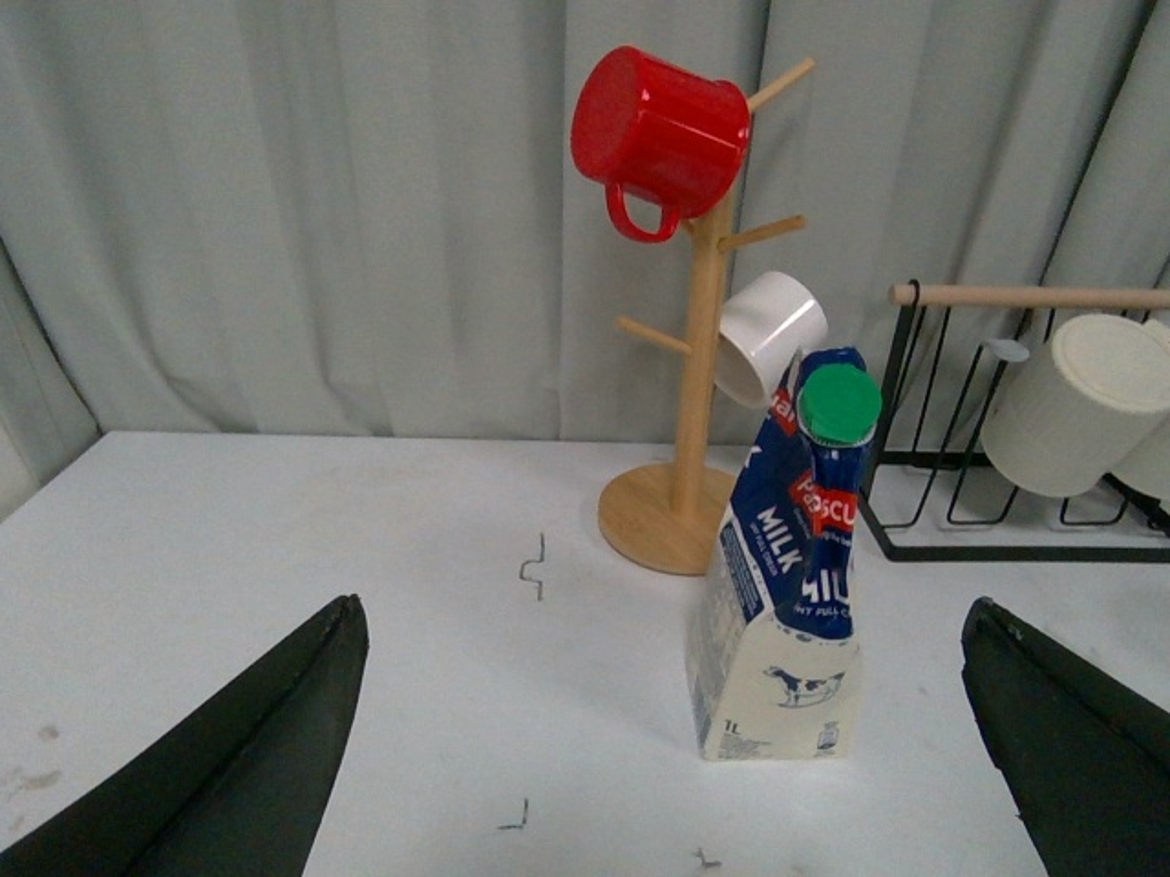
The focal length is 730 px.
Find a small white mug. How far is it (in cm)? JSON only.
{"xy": [1090, 393], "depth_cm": 41.3}
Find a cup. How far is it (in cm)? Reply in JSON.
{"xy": [660, 132], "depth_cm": 35.3}
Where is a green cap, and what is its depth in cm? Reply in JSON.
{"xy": [838, 402], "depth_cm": 27.8}
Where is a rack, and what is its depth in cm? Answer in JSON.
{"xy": [1130, 530], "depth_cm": 53.4}
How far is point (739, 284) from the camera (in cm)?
53.0
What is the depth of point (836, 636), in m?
0.297
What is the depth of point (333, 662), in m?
0.088
